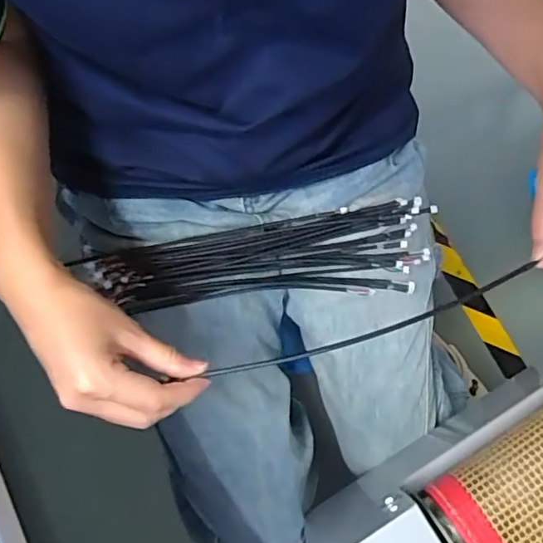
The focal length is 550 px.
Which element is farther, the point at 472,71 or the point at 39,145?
the point at 472,71

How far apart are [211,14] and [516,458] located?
0.364 meters

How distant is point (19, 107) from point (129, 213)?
0.124m

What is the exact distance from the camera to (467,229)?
3.662 feet

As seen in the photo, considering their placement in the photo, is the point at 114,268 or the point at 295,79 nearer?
the point at 295,79

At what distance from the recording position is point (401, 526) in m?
0.365

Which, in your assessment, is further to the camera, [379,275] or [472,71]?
[472,71]

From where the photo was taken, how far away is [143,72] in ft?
1.148

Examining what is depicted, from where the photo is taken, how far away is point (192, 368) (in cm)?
34.7

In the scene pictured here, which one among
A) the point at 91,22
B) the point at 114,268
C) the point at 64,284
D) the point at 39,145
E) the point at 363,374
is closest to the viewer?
the point at 91,22

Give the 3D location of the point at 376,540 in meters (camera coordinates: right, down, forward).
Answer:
(0.069, 0.177, 0.364)

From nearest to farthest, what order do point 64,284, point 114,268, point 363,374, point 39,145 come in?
1. point 64,284
2. point 39,145
3. point 114,268
4. point 363,374

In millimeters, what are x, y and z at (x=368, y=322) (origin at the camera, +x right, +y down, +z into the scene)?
(92, 48, 522)

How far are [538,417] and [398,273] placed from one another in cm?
16.7

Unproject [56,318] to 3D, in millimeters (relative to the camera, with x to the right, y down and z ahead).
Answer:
(-125, 27, 326)

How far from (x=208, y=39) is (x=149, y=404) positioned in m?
0.227

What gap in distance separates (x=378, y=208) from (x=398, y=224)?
24mm

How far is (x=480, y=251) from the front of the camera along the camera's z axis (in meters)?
1.096

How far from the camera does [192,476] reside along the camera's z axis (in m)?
0.508

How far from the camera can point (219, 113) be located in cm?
39.7

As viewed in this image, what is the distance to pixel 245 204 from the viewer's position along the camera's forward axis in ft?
1.631

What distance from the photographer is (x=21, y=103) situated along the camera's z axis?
0.370m

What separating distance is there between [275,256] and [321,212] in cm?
5.8
